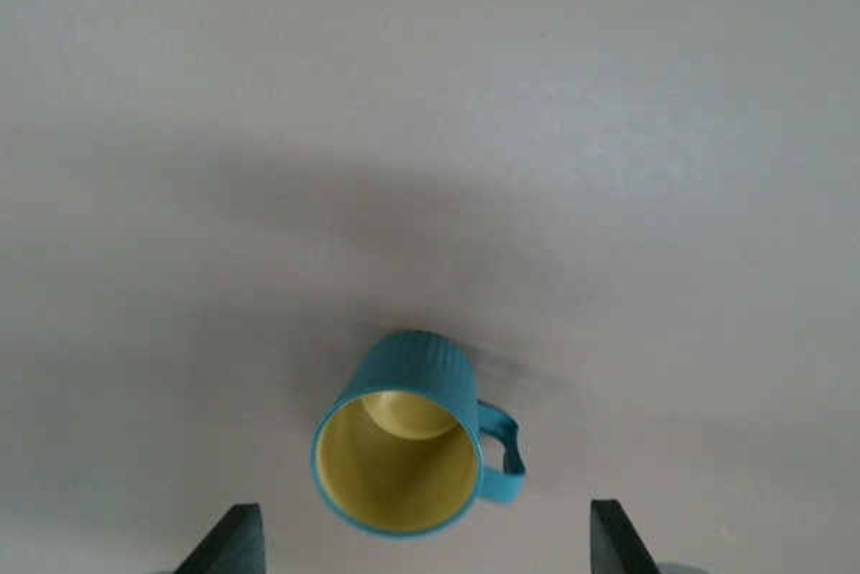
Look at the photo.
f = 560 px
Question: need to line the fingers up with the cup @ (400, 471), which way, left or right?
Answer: left

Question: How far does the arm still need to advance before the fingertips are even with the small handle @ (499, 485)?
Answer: 10.9cm

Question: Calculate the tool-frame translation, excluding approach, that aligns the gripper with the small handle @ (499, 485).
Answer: right by 3.0cm, down by 4.1cm

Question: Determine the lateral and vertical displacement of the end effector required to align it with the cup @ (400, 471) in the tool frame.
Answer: left by 2.4cm, down by 5.3cm

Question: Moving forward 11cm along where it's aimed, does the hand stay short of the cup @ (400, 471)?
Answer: yep

